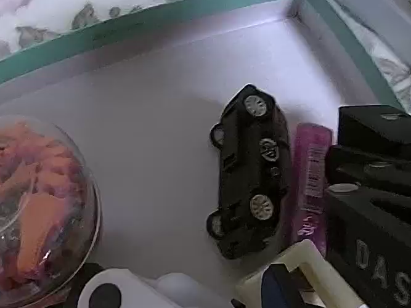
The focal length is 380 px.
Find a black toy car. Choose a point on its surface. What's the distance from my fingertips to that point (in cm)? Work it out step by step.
Where the fingertips would meet: pixel (180, 275), depth ≈ 13.1 cm
Black toy car: pixel (251, 172), depth ≈ 14.6 cm
Ahead = object depth - fingertip depth = 14.6 - 13.1 = 1.5 cm
Right of the fingertips ≈ 2.7 cm
Down from the fingertips ≈ -3.6 cm
Distance = √(ahead² + right² + down²) = √(1.5² + 2.7² + (-3.6)²) = 4.7 cm
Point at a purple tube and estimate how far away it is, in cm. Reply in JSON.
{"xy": [308, 172], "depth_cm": 16.4}
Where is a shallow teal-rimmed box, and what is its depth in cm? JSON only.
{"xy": [115, 30], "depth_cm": 18.1}
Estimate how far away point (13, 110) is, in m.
0.188
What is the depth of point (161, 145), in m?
0.182
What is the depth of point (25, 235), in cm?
10.5
